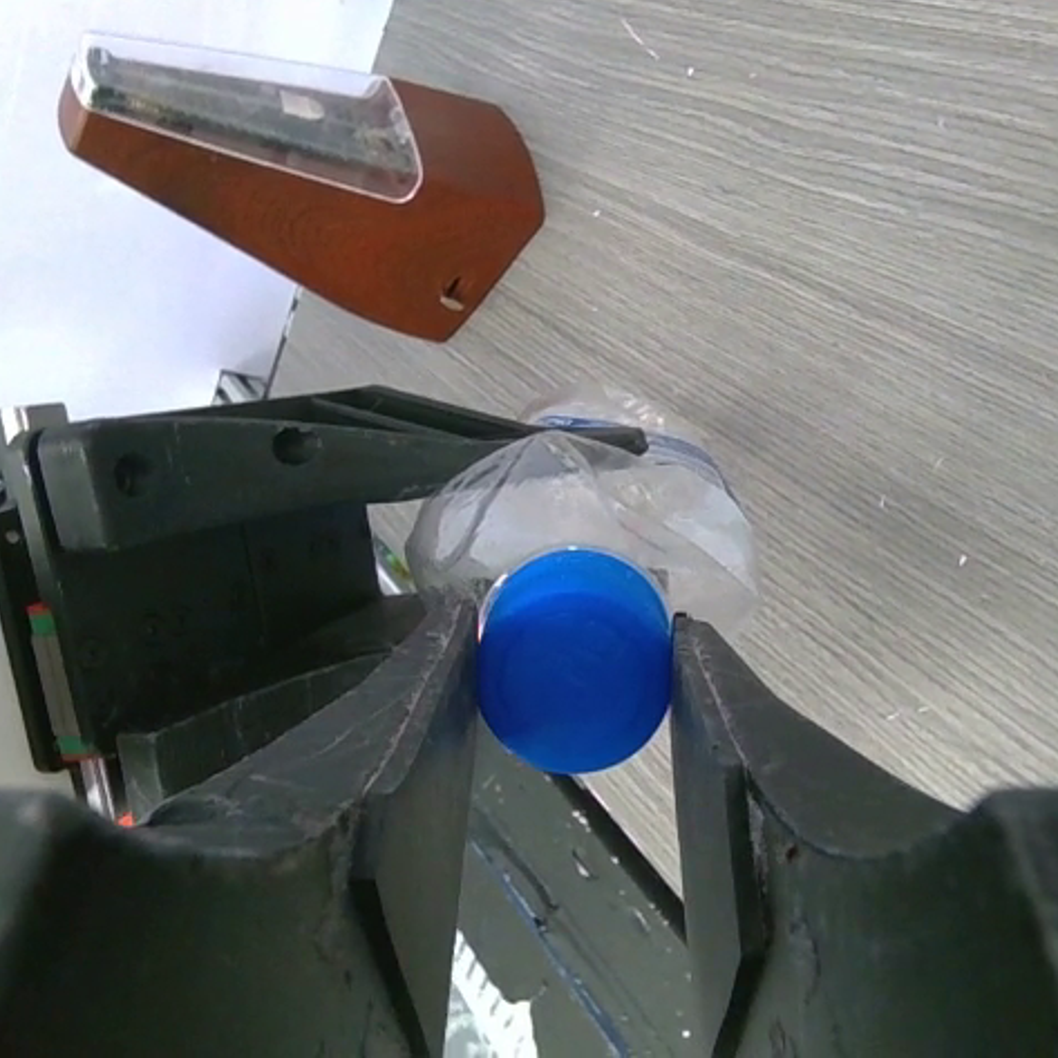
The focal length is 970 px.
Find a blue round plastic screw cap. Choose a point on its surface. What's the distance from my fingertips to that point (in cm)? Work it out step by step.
Where the fingertips would meet: at (573, 634), depth ≈ 14.9 cm
Blue round plastic screw cap: at (575, 658), depth ≈ 13.6 cm
Ahead = object depth − fingertip depth = 13.6 − 14.9 = -1.3 cm
Right of the fingertips ≈ 0.1 cm
Down from the fingertips ≈ 0.2 cm
Total distance = √(ahead² + right² + down²) = √((-1.3)² + 0.1² + 0.2²) = 1.3 cm
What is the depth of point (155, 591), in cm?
18.5
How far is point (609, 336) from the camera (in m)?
0.432
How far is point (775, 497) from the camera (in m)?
0.359
